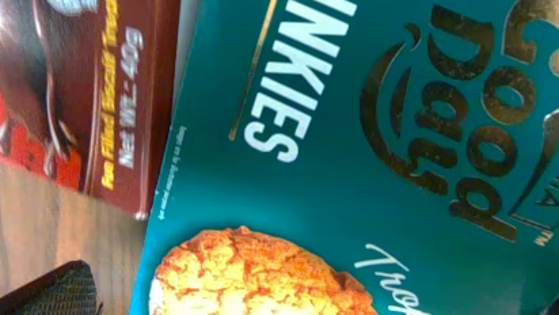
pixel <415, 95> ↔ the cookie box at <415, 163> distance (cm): 1.1
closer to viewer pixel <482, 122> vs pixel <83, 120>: pixel <482, 122>
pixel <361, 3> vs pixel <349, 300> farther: pixel <349, 300>
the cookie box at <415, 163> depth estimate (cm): 6.9
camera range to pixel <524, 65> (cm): 5.9
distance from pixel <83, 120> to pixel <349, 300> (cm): 6.3
